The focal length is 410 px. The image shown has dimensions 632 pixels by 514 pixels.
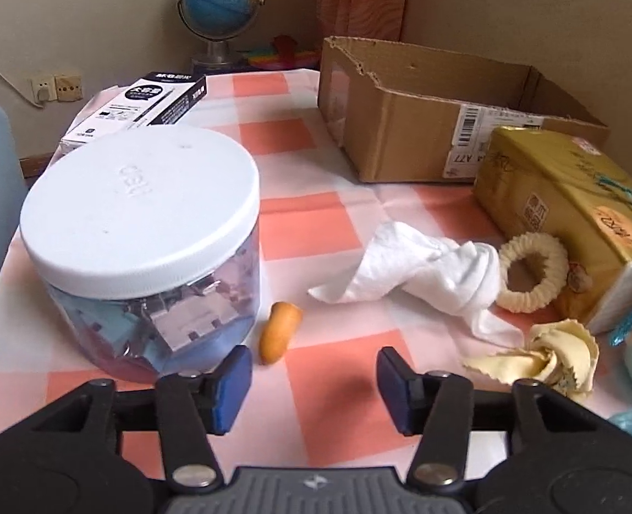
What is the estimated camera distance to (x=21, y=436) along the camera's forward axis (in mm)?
59

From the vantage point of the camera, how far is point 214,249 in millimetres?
131

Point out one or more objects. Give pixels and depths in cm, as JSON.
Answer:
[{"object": "pink checked tablecloth", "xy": [330, 218], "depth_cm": 24.9}, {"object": "crumpled yellow cloth", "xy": [550, 355], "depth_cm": 13.6}, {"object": "white-lidded clip jar", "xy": [138, 241], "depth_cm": 12.5}, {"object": "white cloth", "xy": [418, 273], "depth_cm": 18.8}, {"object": "open cardboard box", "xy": [429, 125], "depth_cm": 24.7}, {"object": "cream scrunchie", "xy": [534, 270], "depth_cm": 20.7}]

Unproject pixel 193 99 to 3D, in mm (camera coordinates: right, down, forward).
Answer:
(-116, -149, 355)

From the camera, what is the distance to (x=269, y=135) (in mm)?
322

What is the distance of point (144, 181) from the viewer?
14.8 cm

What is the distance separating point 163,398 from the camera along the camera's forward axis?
87 millimetres

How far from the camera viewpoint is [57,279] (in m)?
0.118

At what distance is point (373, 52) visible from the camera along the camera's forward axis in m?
0.334

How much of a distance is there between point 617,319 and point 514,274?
0.071m

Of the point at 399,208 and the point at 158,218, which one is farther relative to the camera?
the point at 399,208

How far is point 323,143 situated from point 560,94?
0.803 ft

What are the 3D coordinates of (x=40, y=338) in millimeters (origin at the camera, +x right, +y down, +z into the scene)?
(-137, 40, 168)

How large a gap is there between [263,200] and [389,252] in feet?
0.363

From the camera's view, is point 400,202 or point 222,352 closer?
point 222,352

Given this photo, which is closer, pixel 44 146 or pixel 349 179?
pixel 349 179

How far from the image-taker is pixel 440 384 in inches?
4.11

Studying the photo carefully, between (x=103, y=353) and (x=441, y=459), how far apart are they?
0.467 feet
